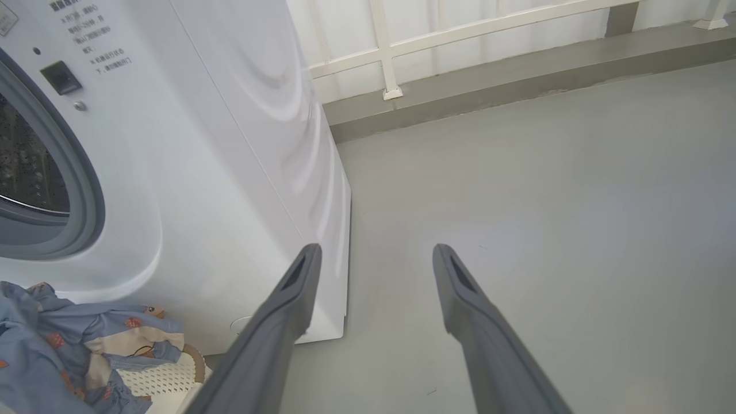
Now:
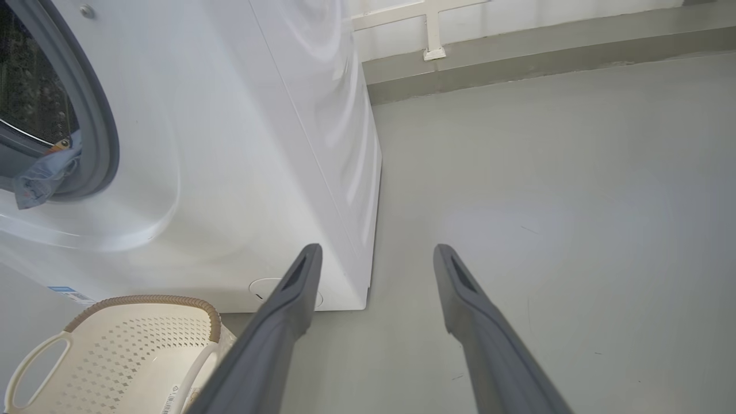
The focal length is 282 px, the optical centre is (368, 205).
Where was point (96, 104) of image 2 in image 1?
[85, 175]
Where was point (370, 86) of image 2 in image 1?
[334, 126]
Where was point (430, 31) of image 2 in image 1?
[387, 74]
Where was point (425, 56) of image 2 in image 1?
[384, 96]
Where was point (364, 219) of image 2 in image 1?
[336, 252]
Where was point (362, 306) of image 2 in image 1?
[340, 334]
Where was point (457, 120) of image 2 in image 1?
[418, 152]
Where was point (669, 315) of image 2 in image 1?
[610, 313]
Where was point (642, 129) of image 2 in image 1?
[577, 149]
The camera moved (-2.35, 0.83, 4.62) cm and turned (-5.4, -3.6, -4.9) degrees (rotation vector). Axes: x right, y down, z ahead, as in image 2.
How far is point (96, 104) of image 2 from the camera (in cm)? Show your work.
Match in image 1: (85, 175)
Lens distortion: too large to triangulate
Depth ≈ 22.7 cm
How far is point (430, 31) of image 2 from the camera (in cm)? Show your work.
Match in image 1: (387, 74)
Lens distortion: small
Without the rotation = (387, 74) rotated by (5.4, 3.6, 4.9) degrees = (419, 42)
Parallax in x = 419 - 430 = -11 px
Pixels from centre = 419 - 368 = 51 px
Depth = (focal length * move right - pixels from centre * move ahead) / parallax = (282 * (-2.35) - 51 * 4.62) / (-11) = (-662.7 - 235.62) / (-11) = -898.32 / (-11) = 81.7 cm
